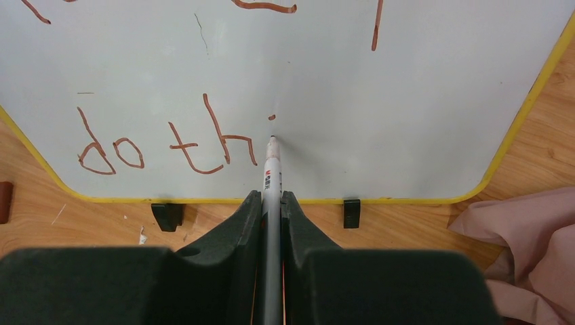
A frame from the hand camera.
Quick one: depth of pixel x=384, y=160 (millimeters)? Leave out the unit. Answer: 209
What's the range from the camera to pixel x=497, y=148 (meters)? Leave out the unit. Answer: 0.196
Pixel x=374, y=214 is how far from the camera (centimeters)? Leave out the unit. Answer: 26.0
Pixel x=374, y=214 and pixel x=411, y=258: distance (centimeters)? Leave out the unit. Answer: 23.9
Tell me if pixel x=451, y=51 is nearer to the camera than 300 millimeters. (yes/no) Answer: yes
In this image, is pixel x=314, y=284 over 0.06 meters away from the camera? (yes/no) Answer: no
